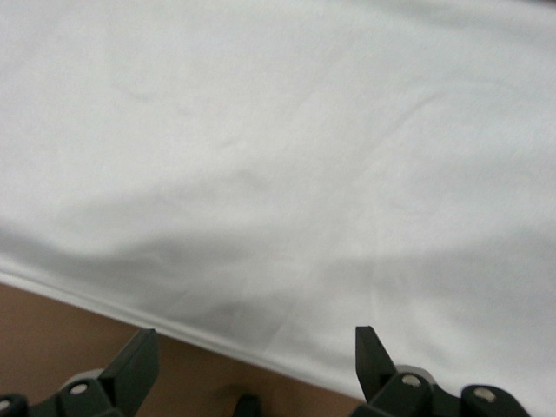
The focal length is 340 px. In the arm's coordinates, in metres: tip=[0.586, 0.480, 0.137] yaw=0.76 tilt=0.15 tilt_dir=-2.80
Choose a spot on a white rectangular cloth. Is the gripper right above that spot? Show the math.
White rectangular cloth: at (254, 180)
Where the gripper would land: (287, 270)
Offset right in the image: about -0.029 m
Offset up in the image: about 0.078 m
Image right, in the arm's axes = (cos(yaw), sin(yaw)) = (cos(0.76), sin(0.76)) = (0.725, 0.689)
Image up, in the arm's axes = (-sin(yaw), cos(yaw)) = (-0.689, 0.725)
Move = offset right * image right + offset up * image up = -0.029 * (0.725, 0.689) + 0.078 * (-0.689, 0.725) = (-0.075, 0.037) m
Target = tip + move = (0.586, 0.480) + (-0.075, 0.037) = (0.511, 0.517) m
Distance to move = sqrt((-0.075)^2 + 0.037^2) = 0.084 m
Lined up (within 0.02 m)? 0.084 >= 0.02, so no
